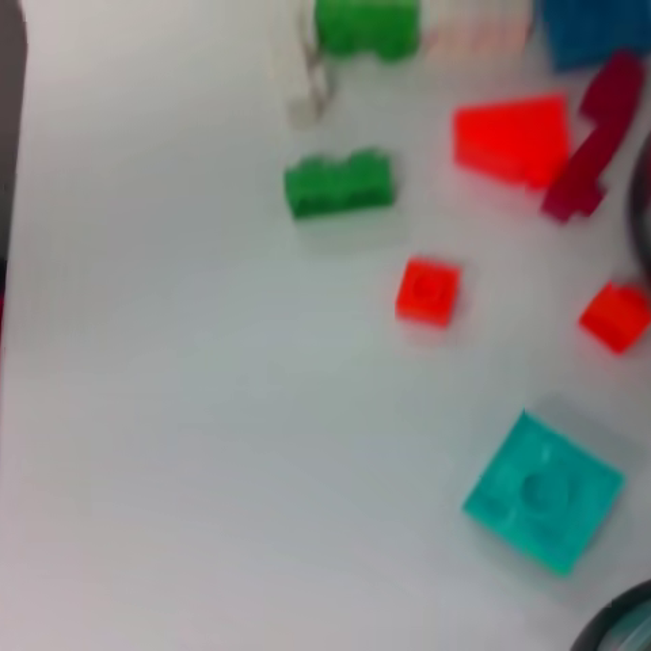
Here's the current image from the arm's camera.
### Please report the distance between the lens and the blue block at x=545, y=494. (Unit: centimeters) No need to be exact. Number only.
22

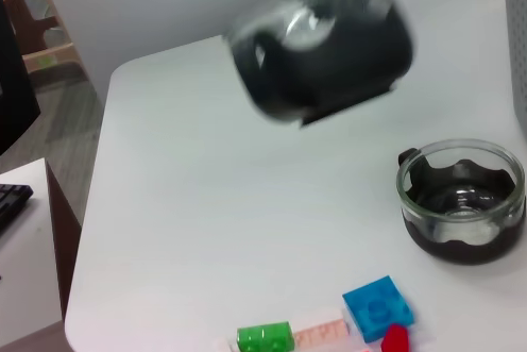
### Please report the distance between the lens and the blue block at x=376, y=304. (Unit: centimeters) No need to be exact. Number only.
38

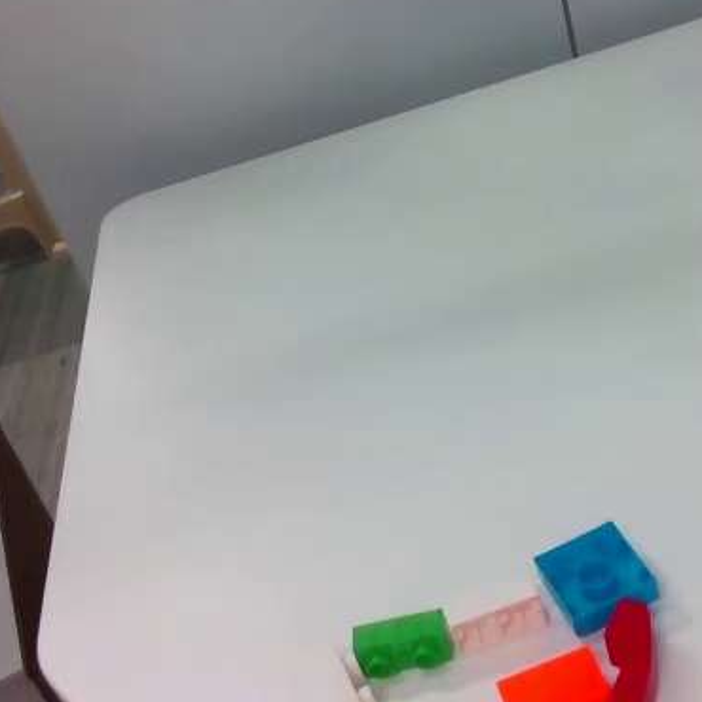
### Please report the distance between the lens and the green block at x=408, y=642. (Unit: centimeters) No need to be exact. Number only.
38

